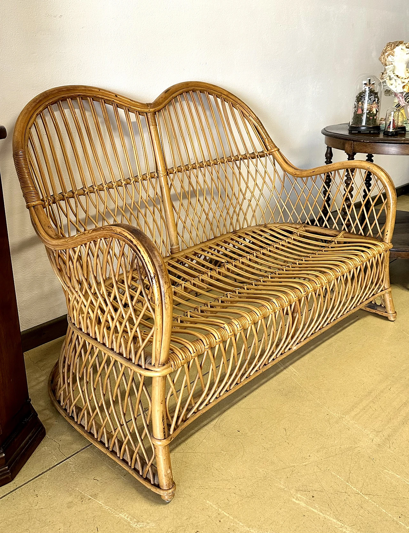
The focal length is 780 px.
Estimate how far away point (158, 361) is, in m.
2.153
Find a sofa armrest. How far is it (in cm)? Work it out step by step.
Position in the image: (117, 290)
Opposite edges: (78, 234), (165, 363)
Span in the image = √((165 - 78)² + (363 - 234)²) = 156 px
Physical span ≈ 45.1 cm
Distance = focal length · physical span / span in the image = 780 · 45.1 / 156 = 225.5 cm
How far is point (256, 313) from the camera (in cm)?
237.0
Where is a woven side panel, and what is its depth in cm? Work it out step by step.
Position in the image: (107, 403)
Opposite edges: (64, 341), (157, 485)
Span in the image = √((157 - 64)² + (485 - 341)²) = 171 px
Physical span ≈ 53.5 cm
Distance = focal length · physical span / span in the image = 780 · 53.5 / 171 = 244.0 cm
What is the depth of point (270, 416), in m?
2.542
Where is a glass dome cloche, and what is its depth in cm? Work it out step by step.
Position in the image: (366, 105)
Opposite edges: (363, 133), (369, 74)
Span in the image = √((369 - 363)² + (133 - 74)²) = 59 px
Physical span ≈ 25.2 cm
Distance = focal length · physical span / span in the image = 780 · 25.2 / 59 = 333.2 cm
